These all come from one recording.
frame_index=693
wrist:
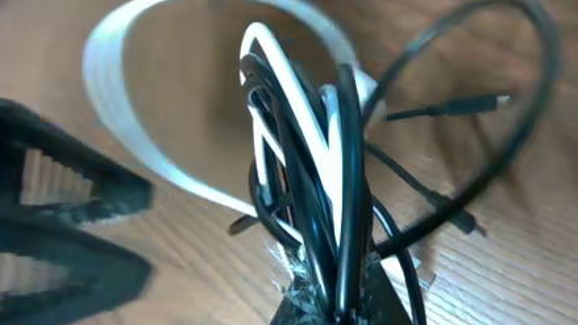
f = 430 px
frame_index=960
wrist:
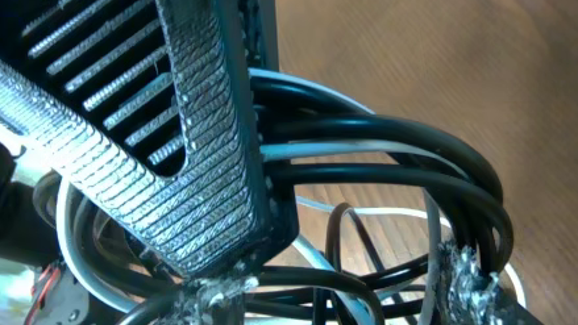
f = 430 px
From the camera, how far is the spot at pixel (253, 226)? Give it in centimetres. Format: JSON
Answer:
{"value_cm": 6.2}
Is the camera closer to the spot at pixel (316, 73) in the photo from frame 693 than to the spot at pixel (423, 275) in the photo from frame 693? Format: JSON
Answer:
{"value": false}
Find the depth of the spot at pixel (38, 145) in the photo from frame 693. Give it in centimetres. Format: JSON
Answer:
{"value_cm": 20.3}
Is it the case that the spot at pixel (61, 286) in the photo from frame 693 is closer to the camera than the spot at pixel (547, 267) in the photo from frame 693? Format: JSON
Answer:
{"value": true}
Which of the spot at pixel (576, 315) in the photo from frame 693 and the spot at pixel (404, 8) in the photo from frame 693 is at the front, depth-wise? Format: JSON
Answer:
{"value": "spot at pixel (576, 315) in the photo from frame 693"}
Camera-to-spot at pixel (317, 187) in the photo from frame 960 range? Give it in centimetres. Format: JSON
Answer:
{"value_cm": 32.0}
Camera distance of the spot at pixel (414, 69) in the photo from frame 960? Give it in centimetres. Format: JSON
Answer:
{"value_cm": 31.7}
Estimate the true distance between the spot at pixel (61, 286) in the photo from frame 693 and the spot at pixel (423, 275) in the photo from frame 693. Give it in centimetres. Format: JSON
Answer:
{"value_cm": 15.2}
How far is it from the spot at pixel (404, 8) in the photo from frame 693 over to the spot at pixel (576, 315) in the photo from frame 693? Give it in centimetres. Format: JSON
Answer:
{"value_cm": 17.6}
